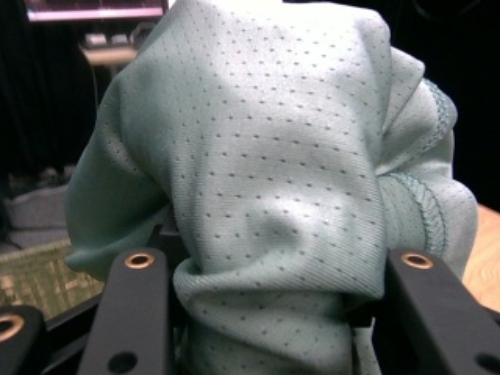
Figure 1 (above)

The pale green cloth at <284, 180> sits 0.072m from the camera.
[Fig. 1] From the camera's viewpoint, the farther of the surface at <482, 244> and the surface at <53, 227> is the surface at <53, 227>.
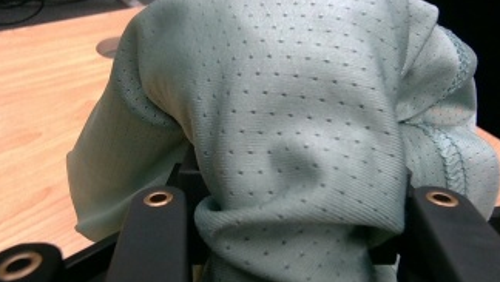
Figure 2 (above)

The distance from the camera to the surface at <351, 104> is 0.072m.
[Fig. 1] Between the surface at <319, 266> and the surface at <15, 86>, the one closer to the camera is the surface at <319, 266>.
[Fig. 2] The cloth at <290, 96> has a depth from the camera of 0.072m.
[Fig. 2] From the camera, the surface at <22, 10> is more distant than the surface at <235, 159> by 1.515m.
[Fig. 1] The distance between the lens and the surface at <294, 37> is 0.080m.
